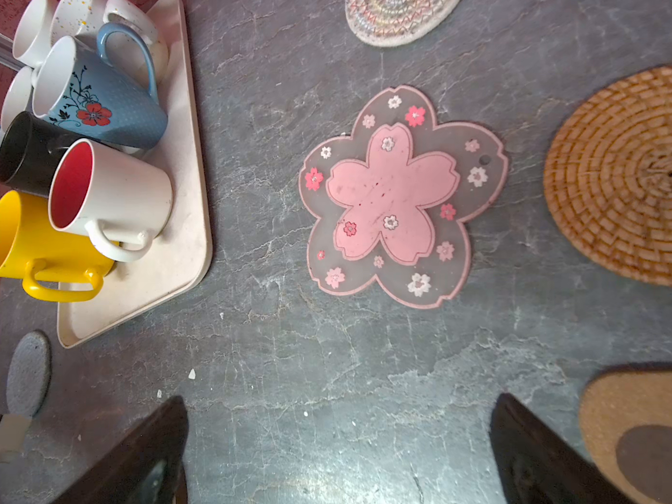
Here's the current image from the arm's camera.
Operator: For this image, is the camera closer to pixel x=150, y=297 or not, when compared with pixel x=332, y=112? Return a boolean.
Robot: False
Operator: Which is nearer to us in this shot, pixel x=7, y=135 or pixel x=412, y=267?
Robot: Pixel x=412, y=267.
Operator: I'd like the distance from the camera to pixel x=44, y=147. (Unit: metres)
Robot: 0.339 m.
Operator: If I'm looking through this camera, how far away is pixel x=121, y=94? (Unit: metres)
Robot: 0.324 m.
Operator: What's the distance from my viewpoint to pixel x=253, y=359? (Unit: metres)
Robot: 0.272 m.
